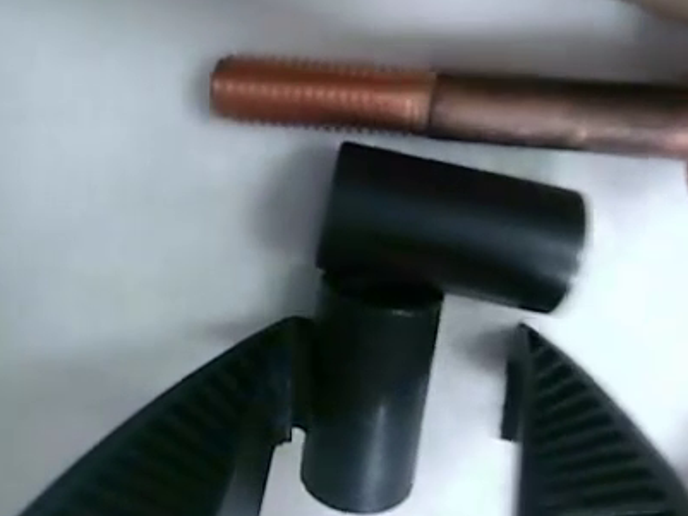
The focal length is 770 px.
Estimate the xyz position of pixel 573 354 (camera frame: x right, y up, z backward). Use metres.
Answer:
(0.039, -0.016, -0.132)

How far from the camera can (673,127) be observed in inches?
4.24

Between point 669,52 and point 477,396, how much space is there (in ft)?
0.215

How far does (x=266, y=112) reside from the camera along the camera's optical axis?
11.4 cm

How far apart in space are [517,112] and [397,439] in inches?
2.30

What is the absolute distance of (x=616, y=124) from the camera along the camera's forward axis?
0.108 metres

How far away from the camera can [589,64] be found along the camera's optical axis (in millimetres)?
116

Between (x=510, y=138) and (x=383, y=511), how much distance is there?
70 mm

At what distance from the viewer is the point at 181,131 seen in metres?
0.122

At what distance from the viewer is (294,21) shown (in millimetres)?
114

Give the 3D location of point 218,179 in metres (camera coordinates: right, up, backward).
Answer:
(-0.020, 0.013, -0.126)

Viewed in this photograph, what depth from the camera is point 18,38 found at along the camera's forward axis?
0.377ft

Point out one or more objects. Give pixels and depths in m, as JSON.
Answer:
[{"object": "black sleeve", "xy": [369, 417], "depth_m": 0.129}]

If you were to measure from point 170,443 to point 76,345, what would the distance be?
4.1 cm

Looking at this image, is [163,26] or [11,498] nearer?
[163,26]

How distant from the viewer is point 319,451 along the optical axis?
0.135 m
